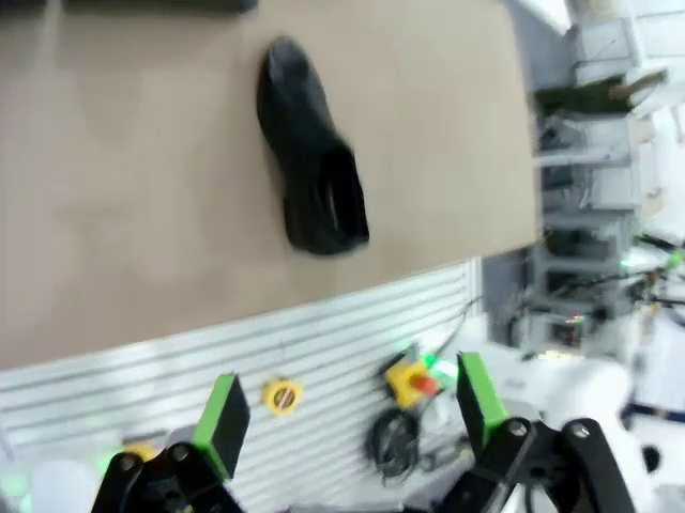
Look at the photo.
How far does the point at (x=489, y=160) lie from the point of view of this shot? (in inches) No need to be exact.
28 in
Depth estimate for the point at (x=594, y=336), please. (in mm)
2223 mm
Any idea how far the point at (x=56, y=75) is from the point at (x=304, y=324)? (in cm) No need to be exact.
52 cm
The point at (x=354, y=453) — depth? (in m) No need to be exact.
0.74 m
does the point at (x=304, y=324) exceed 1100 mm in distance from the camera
no
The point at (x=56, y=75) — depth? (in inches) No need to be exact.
11 in
